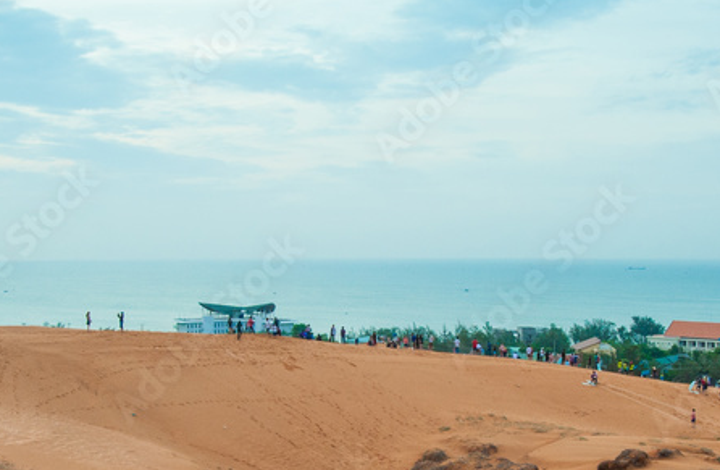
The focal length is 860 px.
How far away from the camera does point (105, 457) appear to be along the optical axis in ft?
73.7

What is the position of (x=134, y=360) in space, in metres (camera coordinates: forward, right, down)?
(32.20, -8.57, 4.86)

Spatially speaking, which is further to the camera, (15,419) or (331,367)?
(331,367)

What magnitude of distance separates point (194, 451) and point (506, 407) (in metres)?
11.9

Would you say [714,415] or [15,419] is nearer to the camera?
[15,419]

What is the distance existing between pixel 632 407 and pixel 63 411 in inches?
818

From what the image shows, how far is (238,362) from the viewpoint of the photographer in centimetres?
3303

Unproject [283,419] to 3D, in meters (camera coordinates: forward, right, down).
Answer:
(28.38, -2.59, 6.26)

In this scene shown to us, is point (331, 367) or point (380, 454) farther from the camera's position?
point (331, 367)

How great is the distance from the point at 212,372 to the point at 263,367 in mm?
2141

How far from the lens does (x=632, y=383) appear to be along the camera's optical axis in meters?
37.0

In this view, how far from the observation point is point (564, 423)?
29450mm

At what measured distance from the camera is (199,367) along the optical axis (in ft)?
105

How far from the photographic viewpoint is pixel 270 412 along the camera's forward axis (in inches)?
1133

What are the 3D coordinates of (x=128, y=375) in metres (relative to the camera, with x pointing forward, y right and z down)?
(30.86, -8.47, 5.19)

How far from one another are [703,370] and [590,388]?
72.7ft

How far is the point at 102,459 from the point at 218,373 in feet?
31.5

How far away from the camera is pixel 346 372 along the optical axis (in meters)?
33.1

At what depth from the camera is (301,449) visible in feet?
85.7

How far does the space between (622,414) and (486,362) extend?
7419mm

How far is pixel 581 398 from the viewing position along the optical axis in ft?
108
